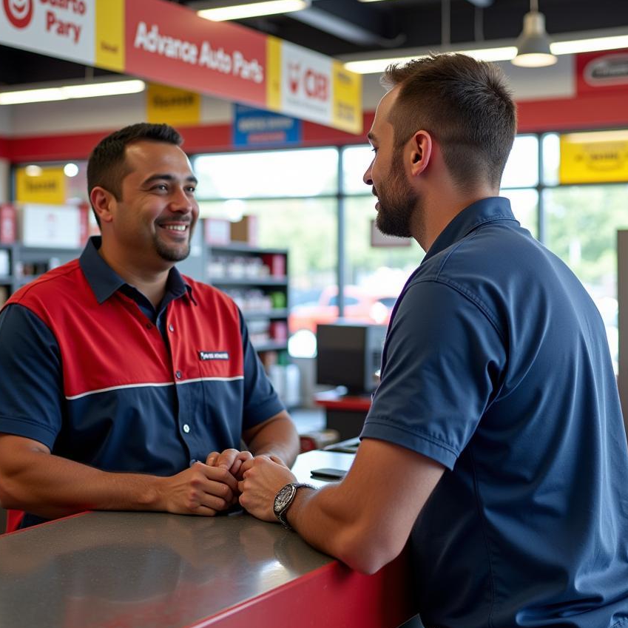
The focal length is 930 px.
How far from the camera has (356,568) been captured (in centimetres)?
138

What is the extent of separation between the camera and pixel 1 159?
14.3 meters

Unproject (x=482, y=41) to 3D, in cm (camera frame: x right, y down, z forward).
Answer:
(190, -307, 1052)

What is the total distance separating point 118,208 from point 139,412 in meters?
0.58

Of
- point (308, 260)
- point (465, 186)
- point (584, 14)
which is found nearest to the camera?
point (465, 186)

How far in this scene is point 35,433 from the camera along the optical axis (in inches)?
79.5

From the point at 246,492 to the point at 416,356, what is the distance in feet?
1.90

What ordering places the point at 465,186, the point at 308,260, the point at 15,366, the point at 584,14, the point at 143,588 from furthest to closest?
the point at 308,260 > the point at 584,14 > the point at 15,366 > the point at 465,186 > the point at 143,588

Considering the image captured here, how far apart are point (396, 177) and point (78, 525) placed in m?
0.84

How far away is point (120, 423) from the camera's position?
214cm

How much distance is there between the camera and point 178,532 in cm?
163

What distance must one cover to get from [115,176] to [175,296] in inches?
14.3

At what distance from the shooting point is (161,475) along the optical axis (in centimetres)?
212

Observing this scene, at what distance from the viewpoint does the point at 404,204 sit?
158cm

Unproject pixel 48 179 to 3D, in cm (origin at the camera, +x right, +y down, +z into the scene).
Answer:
(-396, -201, 1395)

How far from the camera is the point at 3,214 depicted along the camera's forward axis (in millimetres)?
9145

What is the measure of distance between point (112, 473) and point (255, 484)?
380mm

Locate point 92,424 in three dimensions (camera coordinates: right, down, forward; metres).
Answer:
(-0.51, 0.25, 2.13)

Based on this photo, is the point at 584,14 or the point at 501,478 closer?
the point at 501,478

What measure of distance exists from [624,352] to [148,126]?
3.05 meters

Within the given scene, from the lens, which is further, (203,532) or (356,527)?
(203,532)

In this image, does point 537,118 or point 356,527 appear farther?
point 537,118

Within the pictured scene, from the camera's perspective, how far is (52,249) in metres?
9.79
